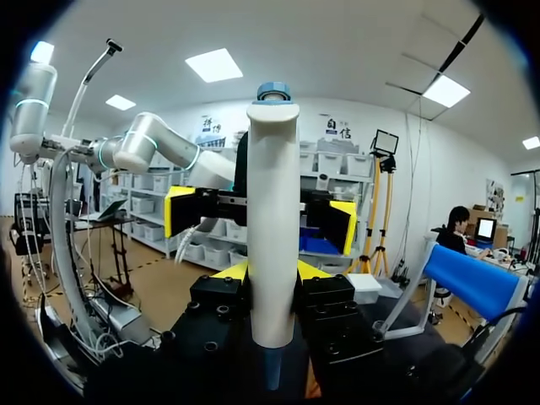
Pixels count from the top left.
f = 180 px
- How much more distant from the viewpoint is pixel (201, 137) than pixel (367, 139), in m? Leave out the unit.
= 0.50
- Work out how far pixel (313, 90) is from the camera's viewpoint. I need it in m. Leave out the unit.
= 2.19
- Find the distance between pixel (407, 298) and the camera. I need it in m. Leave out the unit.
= 0.27
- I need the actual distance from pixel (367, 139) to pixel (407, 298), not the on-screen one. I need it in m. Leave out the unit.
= 2.43
